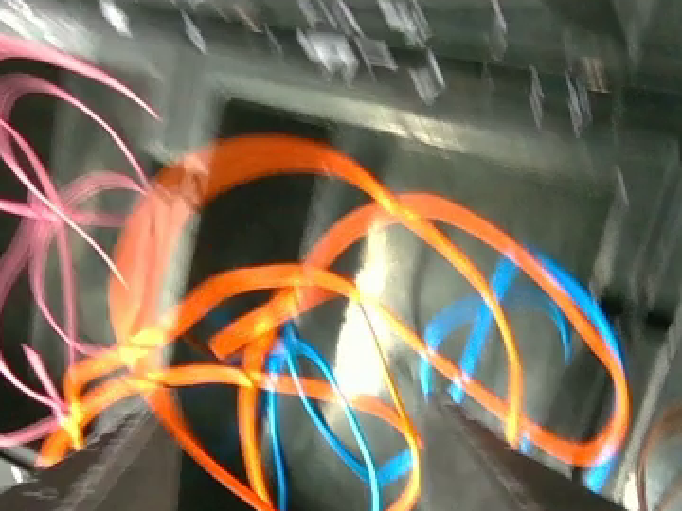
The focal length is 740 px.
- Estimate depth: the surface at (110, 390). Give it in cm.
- 21.3cm.
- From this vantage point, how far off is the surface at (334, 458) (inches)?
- 10.6in.
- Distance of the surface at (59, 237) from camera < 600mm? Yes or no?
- Yes.
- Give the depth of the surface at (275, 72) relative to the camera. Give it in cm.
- 18.5cm.
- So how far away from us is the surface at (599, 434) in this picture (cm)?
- 16.1cm.
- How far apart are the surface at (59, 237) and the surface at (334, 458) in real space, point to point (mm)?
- 150mm.
